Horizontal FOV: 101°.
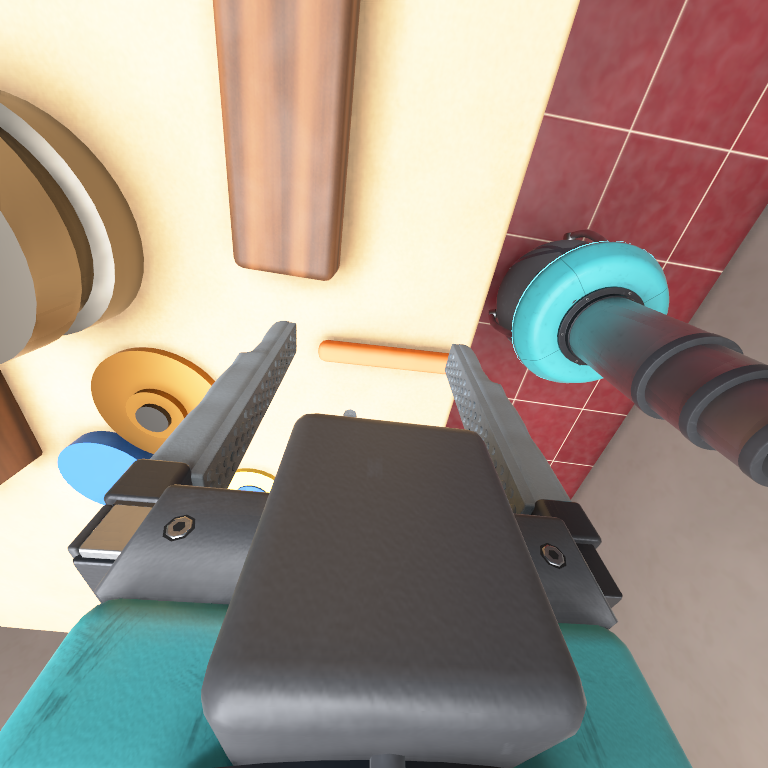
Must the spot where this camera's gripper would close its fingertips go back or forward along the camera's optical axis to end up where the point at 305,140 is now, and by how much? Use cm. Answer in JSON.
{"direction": "forward", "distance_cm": 9.1}

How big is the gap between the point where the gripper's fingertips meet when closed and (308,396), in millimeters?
308

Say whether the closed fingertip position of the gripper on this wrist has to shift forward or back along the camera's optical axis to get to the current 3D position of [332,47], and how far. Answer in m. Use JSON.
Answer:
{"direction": "forward", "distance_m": 0.064}

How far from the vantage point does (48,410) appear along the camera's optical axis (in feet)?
1.563

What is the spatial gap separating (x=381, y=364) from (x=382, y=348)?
0.020 metres

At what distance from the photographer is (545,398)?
131.8 cm

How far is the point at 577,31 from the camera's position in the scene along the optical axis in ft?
2.564

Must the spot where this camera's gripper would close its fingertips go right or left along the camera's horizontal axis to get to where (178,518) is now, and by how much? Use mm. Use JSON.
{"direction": "left", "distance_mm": 30}

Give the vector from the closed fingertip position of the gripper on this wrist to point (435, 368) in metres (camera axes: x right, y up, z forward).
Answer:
(0.071, 0.000, 0.232)

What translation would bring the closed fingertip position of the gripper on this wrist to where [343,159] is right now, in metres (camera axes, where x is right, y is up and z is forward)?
(-0.031, 0.180, 0.112)

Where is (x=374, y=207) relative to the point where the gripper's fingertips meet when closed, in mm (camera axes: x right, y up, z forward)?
(-5, 168, 167)

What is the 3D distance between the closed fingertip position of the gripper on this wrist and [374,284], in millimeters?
229

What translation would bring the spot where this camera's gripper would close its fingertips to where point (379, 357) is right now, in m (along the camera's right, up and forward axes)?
(0.000, 0.014, 0.226)

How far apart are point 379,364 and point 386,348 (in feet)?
0.073

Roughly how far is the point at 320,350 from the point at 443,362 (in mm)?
155

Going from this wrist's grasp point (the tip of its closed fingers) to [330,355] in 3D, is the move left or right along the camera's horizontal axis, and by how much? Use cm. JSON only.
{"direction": "left", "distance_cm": 6.2}

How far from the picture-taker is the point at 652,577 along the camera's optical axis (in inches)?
45.06

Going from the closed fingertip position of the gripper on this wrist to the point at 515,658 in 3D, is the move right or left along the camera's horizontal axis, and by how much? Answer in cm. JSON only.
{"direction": "right", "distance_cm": 1.7}

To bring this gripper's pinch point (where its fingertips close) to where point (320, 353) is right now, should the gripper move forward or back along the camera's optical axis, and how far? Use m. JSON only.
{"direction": "forward", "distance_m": 0.227}

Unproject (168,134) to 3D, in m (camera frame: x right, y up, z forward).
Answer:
(-0.210, 0.243, 0.307)
